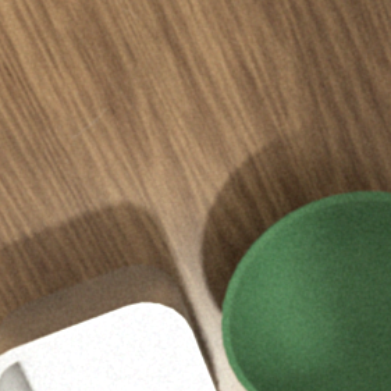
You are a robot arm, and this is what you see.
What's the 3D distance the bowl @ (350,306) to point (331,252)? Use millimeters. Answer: ~26 mm
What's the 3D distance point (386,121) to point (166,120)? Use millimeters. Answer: ~82 mm
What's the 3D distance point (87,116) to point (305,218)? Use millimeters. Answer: ~88 mm
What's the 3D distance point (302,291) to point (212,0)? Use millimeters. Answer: ~116 mm
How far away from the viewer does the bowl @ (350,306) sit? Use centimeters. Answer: It's 26.2 cm away.
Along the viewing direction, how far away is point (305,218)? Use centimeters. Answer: That's 23.8 cm.
